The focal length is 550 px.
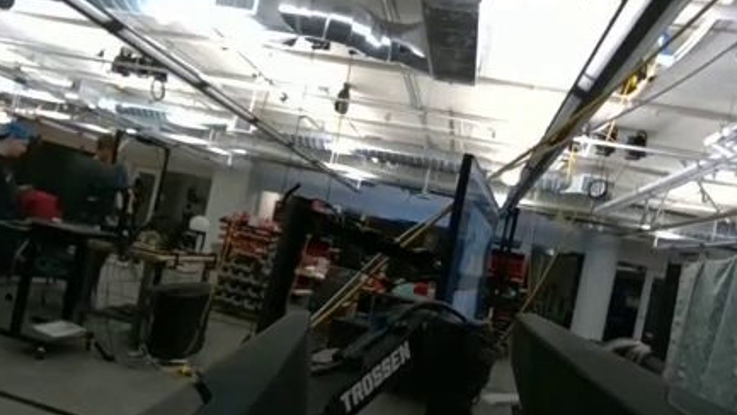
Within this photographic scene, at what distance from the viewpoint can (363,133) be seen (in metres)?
5.143

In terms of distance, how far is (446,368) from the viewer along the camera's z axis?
0.561 m

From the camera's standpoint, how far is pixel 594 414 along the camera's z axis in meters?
0.073

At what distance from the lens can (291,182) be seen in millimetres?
5250

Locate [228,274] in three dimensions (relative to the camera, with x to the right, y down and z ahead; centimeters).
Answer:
(-118.6, 57.5, 464.5)

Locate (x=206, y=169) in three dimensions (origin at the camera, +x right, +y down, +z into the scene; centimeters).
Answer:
(-153.7, -35.7, 524.8)

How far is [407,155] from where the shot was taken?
5077mm

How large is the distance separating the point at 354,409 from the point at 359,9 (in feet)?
11.059

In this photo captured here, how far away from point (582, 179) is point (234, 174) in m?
3.173

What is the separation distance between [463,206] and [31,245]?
3.544 m

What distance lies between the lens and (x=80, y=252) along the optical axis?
12.346ft

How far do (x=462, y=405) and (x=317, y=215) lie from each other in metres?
0.551

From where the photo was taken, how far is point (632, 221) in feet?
15.550

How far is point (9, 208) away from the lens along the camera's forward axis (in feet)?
11.935

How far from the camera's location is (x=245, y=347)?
0.279ft

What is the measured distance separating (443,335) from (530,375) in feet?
1.526

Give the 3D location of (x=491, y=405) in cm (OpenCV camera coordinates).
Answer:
(31.9, 51.8, 141.1)
